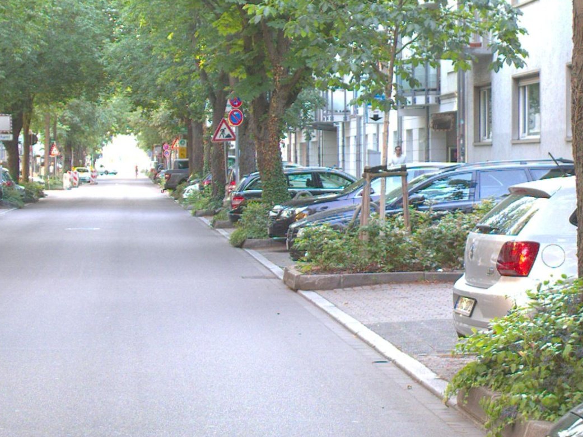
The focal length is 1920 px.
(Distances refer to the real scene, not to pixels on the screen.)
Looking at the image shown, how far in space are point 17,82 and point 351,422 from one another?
2596 inches

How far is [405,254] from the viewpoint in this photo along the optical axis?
951 inches

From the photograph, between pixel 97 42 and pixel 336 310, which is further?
pixel 97 42

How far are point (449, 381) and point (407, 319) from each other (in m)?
5.44

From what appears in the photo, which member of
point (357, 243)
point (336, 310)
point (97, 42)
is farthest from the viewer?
point (97, 42)

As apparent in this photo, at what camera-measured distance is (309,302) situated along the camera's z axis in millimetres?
21753

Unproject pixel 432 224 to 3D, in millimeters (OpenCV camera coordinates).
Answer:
(1915, 76, 26059)

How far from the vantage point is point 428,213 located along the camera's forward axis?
85.2ft

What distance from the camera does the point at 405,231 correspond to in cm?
2405

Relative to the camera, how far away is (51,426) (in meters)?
11.4

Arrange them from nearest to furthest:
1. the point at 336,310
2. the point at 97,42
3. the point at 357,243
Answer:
the point at 336,310 < the point at 357,243 < the point at 97,42

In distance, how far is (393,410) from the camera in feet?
40.3

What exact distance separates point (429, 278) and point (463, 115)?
106ft

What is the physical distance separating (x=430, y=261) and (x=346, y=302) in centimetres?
306

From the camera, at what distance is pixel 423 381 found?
1410 centimetres

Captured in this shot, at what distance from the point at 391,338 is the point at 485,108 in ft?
110

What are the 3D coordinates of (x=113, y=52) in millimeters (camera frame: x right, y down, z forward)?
(-6988, -6503, 75489)

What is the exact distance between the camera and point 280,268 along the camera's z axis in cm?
2878

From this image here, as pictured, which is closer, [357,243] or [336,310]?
[336,310]

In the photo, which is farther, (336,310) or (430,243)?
(430,243)

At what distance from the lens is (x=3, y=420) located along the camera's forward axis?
37.9 ft

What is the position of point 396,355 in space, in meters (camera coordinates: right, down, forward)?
(0.88, 1.14, 16.07)

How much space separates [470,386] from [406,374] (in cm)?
243
